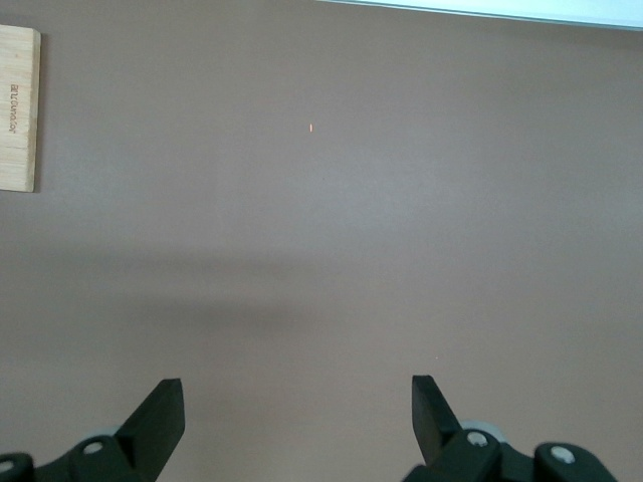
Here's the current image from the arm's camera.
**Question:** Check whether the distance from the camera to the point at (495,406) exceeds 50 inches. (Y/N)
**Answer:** N

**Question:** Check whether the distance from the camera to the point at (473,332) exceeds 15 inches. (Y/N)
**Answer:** Y

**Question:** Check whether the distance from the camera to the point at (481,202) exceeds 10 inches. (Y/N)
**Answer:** Y

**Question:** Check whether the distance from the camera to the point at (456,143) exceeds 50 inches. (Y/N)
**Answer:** N

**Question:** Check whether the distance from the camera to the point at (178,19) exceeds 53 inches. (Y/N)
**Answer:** N

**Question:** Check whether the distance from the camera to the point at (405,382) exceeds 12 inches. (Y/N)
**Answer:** Y

